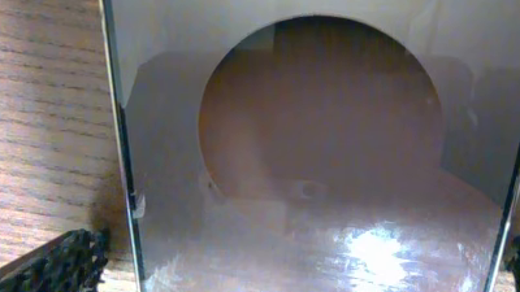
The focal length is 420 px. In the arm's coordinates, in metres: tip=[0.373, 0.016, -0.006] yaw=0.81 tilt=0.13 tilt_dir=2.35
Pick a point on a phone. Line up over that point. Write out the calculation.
Phone: at (334, 5)
Where the gripper would land: (312, 258)
Gap right in the image ≈ 0.004 m
Gap up in the image ≈ 0.055 m
Image right, in the arm's axes = (cos(yaw), sin(yaw)) = (cos(0.81), sin(0.81)) = (0.689, 0.724)
Image up, in the arm's axes = (-sin(yaw), cos(yaw)) = (-0.724, 0.689)
Move = gap right · image right + gap up · image up = 0.004 · (0.689, 0.724) + 0.055 · (-0.724, 0.689) = (-0.037, 0.041) m
Target = tip + move = (0.373, 0.016) + (-0.037, 0.041) = (0.336, 0.057) m
Length of the move = √((-0.037)² + 0.041²) = 0.055 m
Lined up to begin with (within 0.02 m)? 0.055 ≥ 0.02, so no
